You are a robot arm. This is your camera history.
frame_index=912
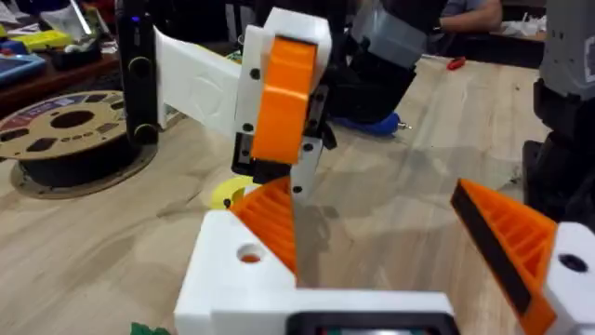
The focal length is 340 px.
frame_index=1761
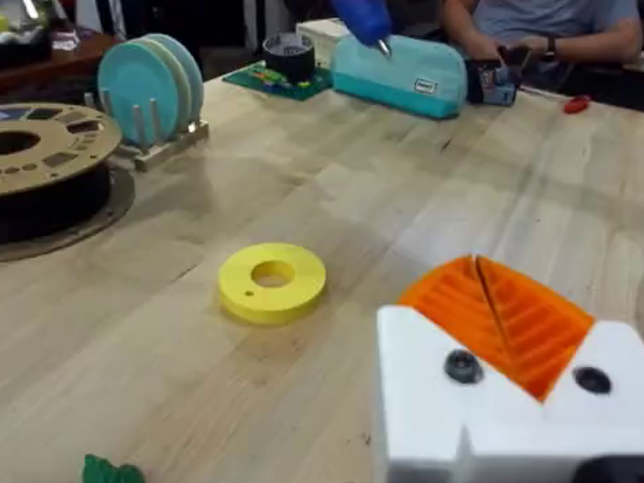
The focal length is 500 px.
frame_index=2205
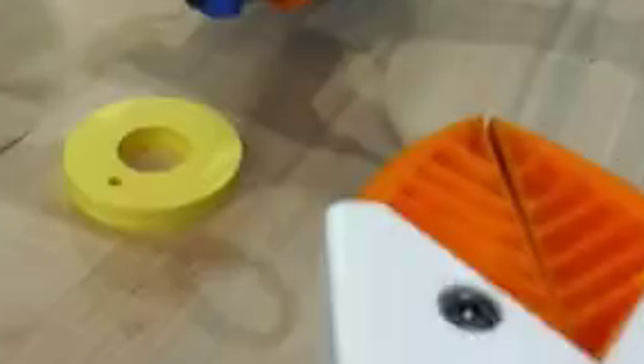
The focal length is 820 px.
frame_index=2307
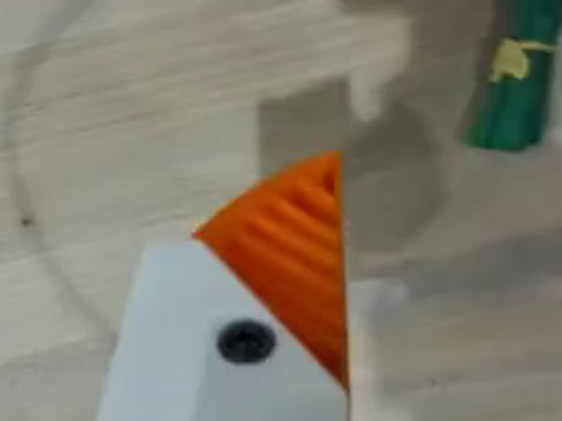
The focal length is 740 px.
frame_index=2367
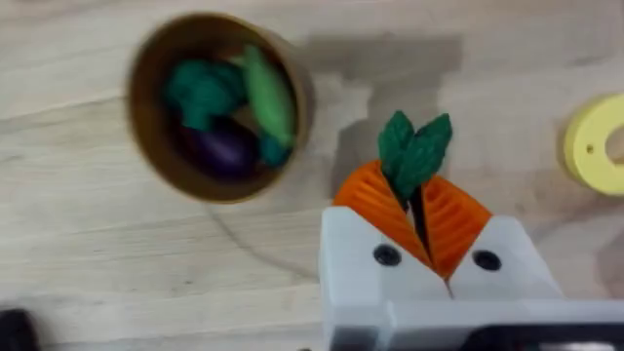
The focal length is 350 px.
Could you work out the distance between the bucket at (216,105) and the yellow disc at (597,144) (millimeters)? 341 mm
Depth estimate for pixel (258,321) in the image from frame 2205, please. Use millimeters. 358 mm
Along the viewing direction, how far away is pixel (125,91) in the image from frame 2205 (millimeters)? 473 mm
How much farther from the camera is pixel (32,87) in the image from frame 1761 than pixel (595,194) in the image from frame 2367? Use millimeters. 832 mm
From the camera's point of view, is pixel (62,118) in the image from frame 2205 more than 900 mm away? nope
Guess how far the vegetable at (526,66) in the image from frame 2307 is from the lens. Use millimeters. 308 mm
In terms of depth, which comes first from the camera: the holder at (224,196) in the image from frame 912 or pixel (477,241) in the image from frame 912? pixel (477,241) in the image from frame 912
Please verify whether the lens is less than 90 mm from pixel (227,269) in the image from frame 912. nope
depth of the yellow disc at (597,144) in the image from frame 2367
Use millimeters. 322 mm
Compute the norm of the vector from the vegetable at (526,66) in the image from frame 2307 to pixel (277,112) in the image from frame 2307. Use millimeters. 112 mm
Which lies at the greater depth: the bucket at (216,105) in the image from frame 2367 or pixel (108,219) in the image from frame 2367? pixel (108,219) in the image from frame 2367
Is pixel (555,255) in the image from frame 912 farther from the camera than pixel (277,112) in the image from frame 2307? nope
